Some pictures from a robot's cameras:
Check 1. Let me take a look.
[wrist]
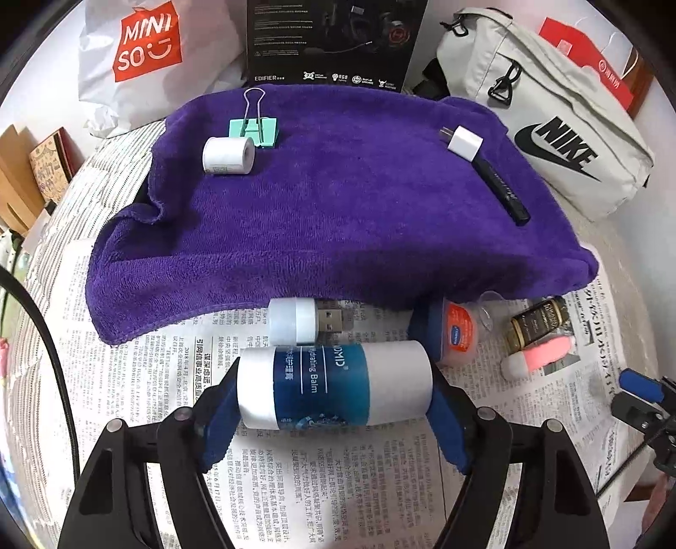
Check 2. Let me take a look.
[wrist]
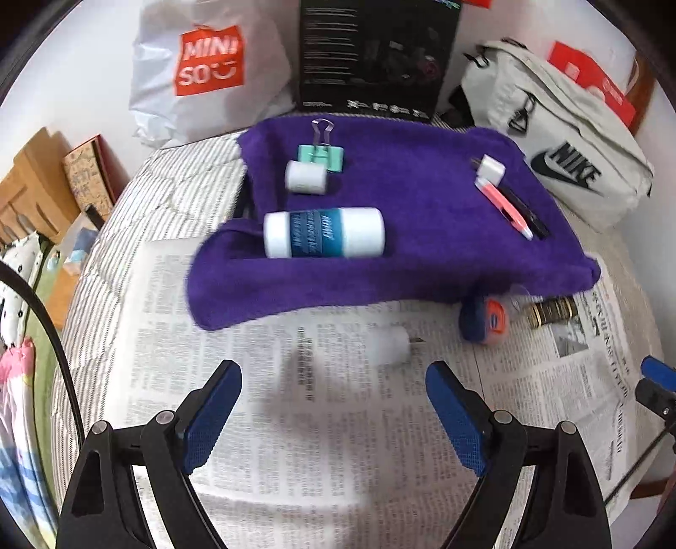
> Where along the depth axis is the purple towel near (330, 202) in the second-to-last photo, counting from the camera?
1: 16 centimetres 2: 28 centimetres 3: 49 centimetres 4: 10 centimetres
1
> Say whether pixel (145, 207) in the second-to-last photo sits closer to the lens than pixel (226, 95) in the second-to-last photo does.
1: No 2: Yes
2
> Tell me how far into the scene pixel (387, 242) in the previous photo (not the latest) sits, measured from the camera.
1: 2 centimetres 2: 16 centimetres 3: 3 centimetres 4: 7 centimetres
2
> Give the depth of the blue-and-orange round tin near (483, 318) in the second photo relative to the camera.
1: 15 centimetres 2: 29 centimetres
1
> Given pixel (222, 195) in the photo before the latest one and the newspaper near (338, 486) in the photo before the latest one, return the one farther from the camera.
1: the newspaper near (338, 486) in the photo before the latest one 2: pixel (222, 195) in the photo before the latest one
2
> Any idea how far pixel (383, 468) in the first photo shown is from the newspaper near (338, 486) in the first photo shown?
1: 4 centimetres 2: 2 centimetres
2
